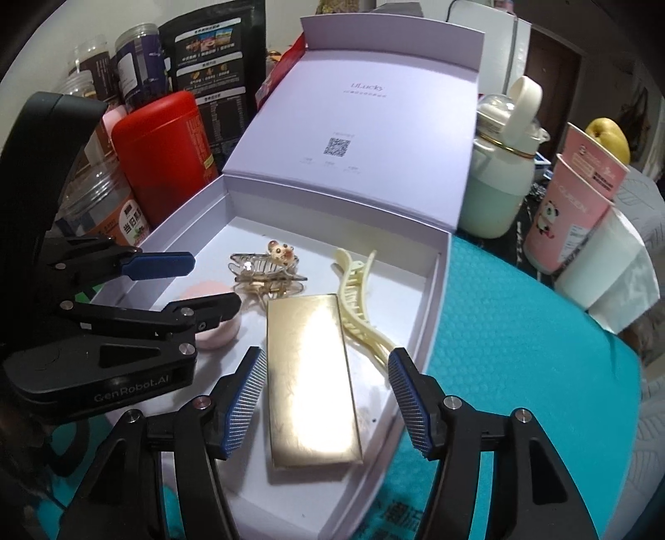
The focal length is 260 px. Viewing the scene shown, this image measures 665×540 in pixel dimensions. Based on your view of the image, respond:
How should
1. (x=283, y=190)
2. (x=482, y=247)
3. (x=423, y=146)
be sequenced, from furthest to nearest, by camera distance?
1. (x=482, y=247)
2. (x=283, y=190)
3. (x=423, y=146)

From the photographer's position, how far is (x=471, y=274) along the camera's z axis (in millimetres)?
210

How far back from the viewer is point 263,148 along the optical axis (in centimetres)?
21.7

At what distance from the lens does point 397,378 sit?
0.338 feet

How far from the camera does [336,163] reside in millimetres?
195

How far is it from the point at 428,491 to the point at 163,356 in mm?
169

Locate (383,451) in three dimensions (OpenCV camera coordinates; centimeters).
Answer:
(2.7, 8.0, 10.1)

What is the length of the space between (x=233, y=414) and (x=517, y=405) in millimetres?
196

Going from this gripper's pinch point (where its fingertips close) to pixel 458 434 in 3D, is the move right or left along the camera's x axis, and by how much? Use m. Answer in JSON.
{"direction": "right", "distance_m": 0.038}

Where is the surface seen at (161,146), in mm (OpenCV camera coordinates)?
(-155, -128, 177)

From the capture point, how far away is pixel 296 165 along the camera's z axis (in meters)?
0.204

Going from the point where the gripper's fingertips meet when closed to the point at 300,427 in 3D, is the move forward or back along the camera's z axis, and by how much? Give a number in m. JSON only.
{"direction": "back", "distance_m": 0.019}

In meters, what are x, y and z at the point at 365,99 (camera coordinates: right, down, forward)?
(0.037, -0.179, 0.199)

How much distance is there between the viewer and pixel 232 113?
247 millimetres

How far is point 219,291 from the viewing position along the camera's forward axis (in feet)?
0.605

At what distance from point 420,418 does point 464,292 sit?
0.159 metres

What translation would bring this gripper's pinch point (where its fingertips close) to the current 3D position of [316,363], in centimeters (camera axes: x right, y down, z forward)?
(-0.7, 0.6, 0.2)

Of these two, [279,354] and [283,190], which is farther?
[283,190]

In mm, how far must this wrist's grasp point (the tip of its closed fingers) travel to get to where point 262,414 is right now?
68

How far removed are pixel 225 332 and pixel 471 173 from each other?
25.8 cm

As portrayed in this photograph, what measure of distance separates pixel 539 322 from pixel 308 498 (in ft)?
0.781

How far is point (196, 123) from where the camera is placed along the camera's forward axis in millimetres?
197

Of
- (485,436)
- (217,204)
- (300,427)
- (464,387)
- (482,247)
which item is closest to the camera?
(485,436)

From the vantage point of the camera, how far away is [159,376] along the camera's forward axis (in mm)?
76

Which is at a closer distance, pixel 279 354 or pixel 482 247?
pixel 279 354

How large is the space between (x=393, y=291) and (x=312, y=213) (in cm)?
9.5

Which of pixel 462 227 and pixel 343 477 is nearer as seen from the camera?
pixel 343 477
